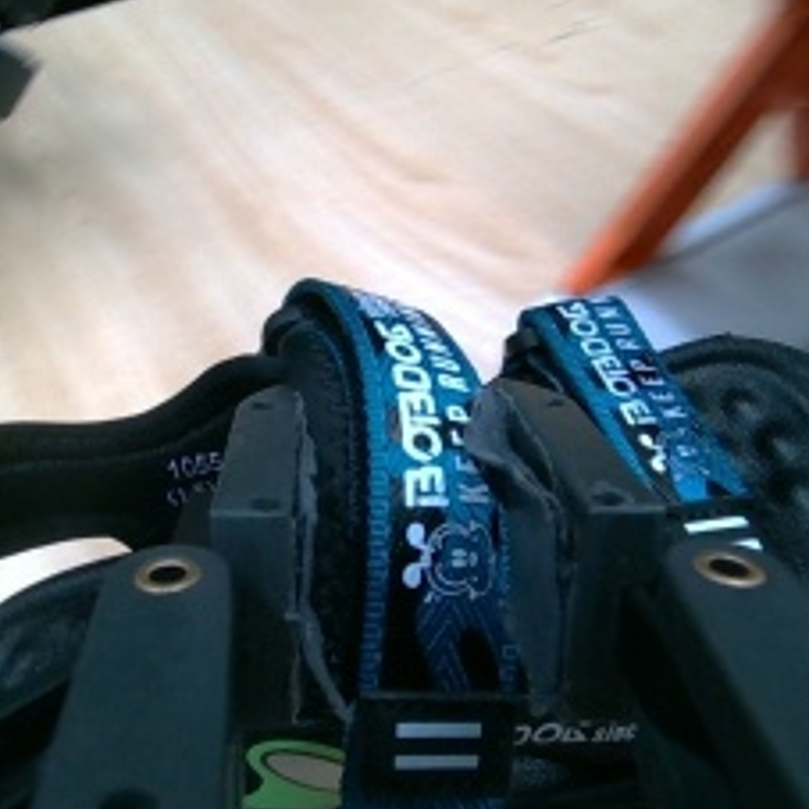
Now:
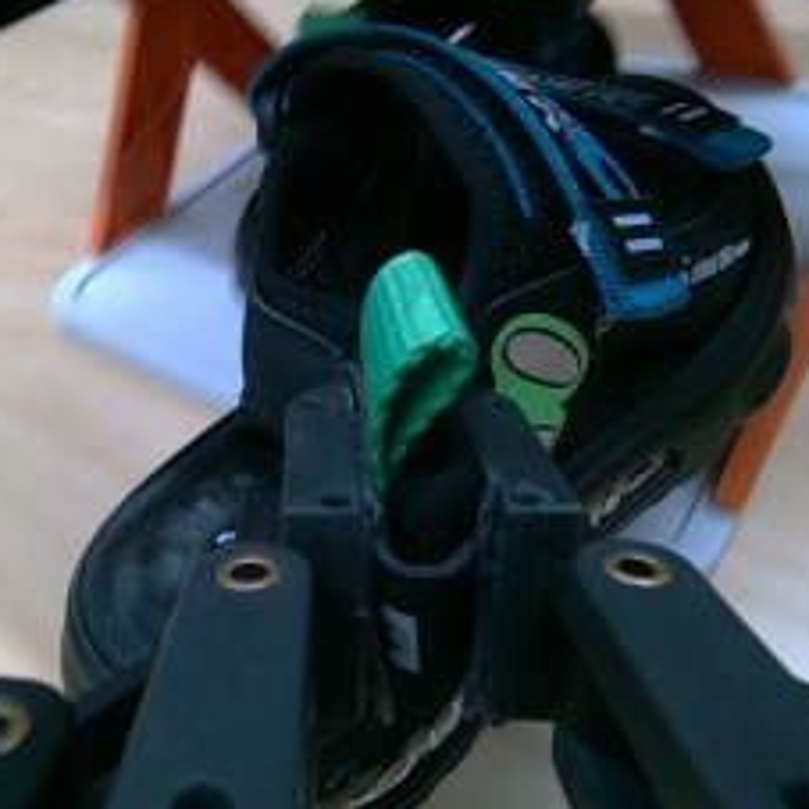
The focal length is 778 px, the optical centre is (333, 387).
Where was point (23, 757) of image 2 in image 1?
on the gripper
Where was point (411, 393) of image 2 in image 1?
moved
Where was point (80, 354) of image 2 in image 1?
hidden
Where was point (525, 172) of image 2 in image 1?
out of view
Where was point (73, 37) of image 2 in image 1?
out of view
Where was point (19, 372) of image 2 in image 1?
hidden
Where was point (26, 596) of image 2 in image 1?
hidden
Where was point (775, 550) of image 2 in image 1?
out of view
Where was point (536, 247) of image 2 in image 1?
out of view
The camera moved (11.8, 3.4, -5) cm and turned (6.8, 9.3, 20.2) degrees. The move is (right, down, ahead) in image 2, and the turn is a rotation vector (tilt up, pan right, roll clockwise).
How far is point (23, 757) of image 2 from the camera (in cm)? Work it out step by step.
Match in image 1: it moves with the camera, so can't triangulate
Depth ≈ 5.3 cm
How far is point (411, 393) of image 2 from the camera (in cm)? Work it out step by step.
Match in image 1: it moved, so can't triangulate
Depth ≈ 9.2 cm
